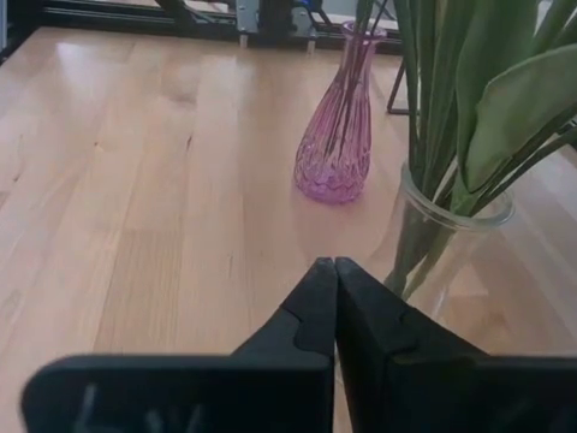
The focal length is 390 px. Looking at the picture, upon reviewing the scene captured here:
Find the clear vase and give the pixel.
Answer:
[439,241]

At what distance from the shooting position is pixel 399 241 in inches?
6.86

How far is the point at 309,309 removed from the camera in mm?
74

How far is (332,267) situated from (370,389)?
0.032 metres

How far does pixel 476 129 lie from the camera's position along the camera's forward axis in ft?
0.353

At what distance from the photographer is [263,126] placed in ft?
1.416

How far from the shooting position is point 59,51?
1.665ft

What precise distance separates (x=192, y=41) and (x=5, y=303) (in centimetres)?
45.1

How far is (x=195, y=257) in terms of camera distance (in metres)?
0.292

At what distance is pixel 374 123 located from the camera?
468 mm

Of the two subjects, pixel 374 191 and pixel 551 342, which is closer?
pixel 551 342

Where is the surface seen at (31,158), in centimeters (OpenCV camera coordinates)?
(-22.8, -5.2, 35.1)

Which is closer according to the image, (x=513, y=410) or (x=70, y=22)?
(x=513, y=410)

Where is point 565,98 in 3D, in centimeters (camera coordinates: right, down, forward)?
(5.2, -2.2, 7.1)

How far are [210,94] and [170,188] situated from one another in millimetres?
176

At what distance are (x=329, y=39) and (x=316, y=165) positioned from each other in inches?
14.11

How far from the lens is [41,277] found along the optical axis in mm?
265

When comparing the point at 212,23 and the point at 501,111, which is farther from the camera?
the point at 212,23
